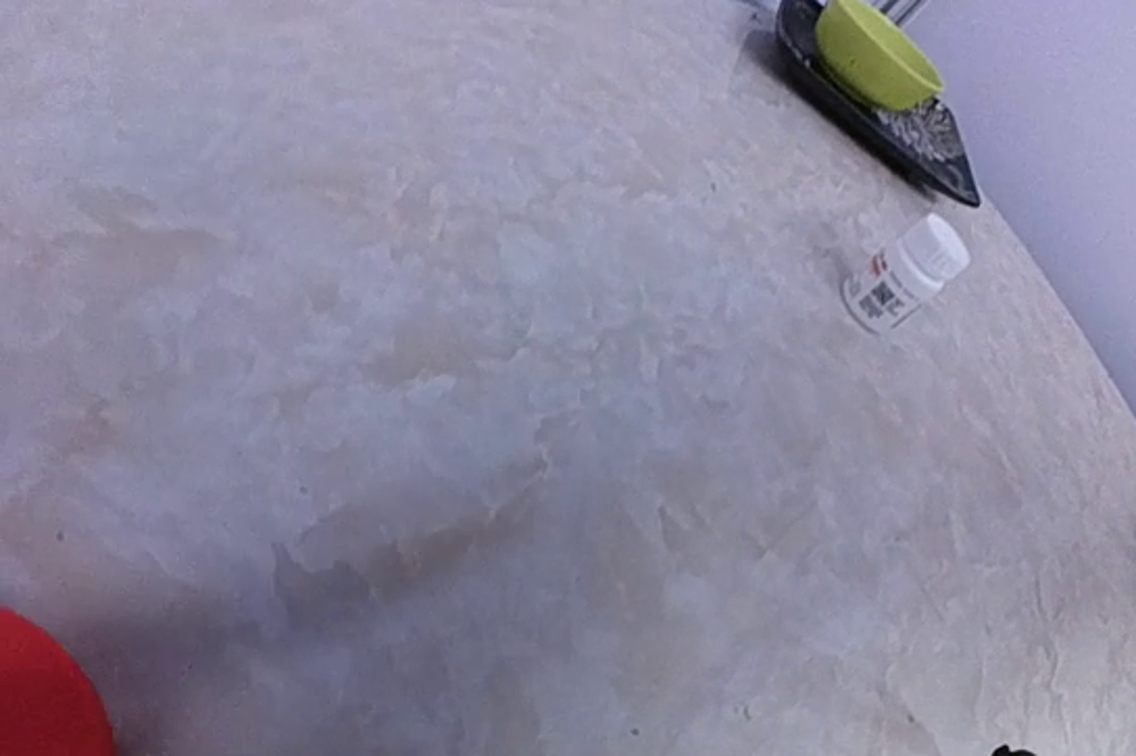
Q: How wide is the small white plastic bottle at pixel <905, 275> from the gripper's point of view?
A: 2.9 cm
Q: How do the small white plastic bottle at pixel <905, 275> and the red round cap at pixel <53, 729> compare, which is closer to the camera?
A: The red round cap
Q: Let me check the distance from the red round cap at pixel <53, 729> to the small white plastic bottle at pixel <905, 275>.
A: 33.9 cm
